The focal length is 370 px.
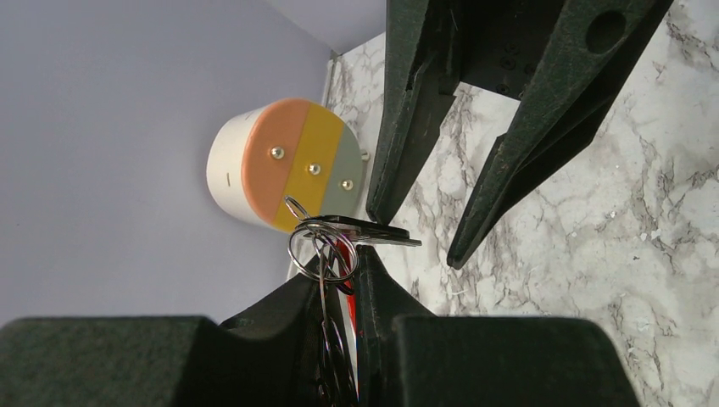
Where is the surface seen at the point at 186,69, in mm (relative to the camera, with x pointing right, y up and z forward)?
(-334, 265, 694)

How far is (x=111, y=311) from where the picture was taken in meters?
0.578

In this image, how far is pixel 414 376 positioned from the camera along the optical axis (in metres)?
0.032

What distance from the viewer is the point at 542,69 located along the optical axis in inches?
3.92

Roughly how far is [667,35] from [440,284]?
1.376 feet

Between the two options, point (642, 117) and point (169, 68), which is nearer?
point (642, 117)

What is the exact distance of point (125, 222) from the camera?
1.969 feet

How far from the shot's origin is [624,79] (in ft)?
0.396

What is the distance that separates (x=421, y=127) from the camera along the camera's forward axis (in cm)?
14.2

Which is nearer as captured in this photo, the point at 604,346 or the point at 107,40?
the point at 604,346

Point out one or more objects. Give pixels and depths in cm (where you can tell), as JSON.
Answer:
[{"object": "keyring", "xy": [320, 254]}, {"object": "keys", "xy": [365, 231], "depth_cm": 14.1}]

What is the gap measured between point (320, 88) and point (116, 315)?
669mm

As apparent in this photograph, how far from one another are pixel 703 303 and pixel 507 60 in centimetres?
36.4

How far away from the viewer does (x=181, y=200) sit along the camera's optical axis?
669mm

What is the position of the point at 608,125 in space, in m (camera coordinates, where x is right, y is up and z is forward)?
(0.303, 0.103, 0.449)

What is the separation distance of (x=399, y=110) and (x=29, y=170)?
62.1 centimetres

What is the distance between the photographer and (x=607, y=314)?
1.298 feet

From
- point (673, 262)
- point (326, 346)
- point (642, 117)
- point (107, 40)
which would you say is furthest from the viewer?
point (107, 40)
